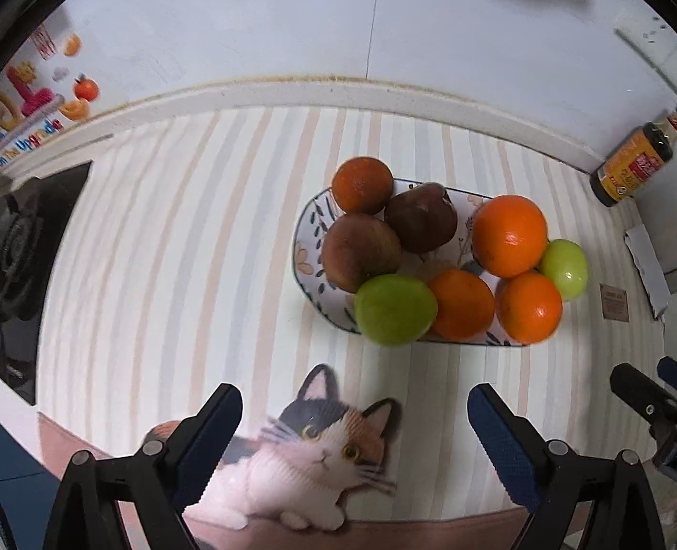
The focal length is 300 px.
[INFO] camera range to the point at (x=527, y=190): 322 millimetres
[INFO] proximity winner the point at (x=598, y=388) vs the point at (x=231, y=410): the point at (x=231, y=410)
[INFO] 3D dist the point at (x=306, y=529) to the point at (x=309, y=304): 222 millimetres
